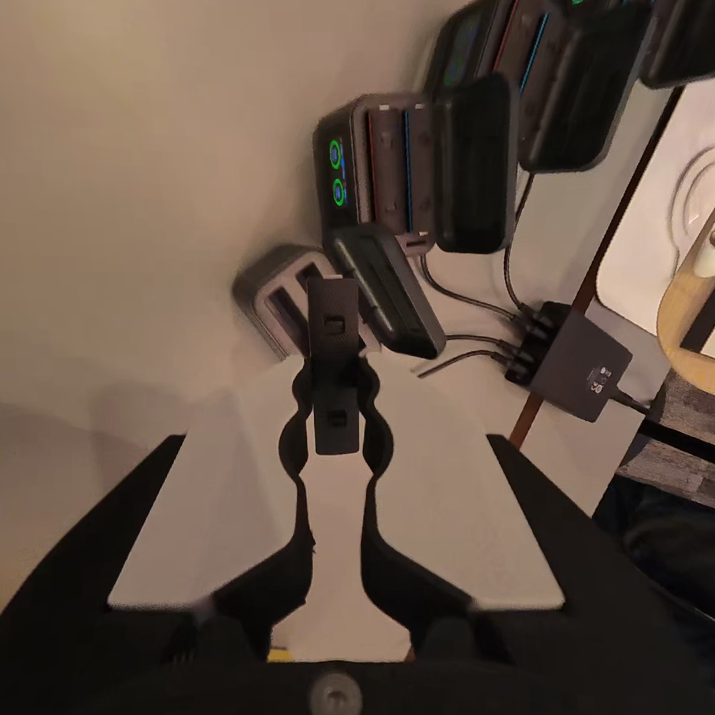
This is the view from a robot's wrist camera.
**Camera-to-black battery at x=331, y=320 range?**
0.132 m

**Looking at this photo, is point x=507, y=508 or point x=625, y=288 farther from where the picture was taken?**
Point x=625, y=288

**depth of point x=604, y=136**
0.230 m

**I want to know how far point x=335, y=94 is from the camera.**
0.255 m

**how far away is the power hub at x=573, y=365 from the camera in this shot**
0.364 m

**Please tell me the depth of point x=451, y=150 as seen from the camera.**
0.240 m

